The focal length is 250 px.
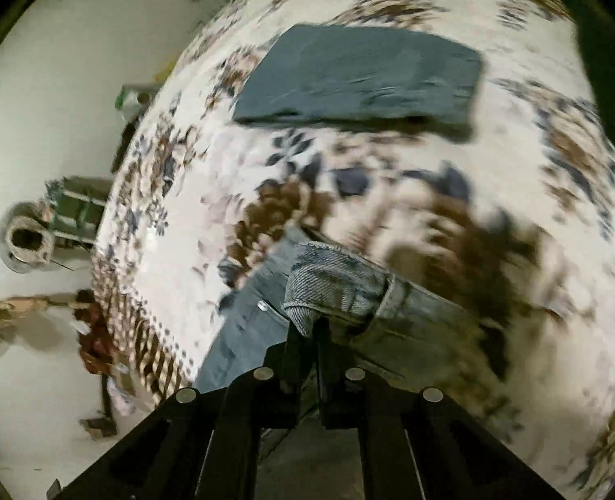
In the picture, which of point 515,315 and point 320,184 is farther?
point 320,184

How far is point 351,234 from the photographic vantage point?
0.851ft

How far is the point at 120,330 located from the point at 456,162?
73.6 centimetres

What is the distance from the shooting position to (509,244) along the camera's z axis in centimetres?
18.4

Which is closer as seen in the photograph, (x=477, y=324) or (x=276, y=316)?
(x=477, y=324)

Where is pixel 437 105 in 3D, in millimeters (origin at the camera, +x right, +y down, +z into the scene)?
(134, -151, 202)

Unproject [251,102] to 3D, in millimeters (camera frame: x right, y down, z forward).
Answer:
(-86, -229, 331)

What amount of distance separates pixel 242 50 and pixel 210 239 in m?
0.463

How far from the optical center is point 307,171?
29.7 cm

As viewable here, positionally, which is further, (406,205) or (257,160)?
(257,160)

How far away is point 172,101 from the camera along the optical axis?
55.2cm

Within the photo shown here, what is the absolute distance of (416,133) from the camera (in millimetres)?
243

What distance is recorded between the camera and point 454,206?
0.216 metres

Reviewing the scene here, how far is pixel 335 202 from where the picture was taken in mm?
274

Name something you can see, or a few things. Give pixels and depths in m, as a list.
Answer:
- floral quilt (412, 178): 0.240 m

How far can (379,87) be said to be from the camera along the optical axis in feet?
0.754

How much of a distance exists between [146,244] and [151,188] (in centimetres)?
13.5

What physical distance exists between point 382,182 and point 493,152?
0.135m
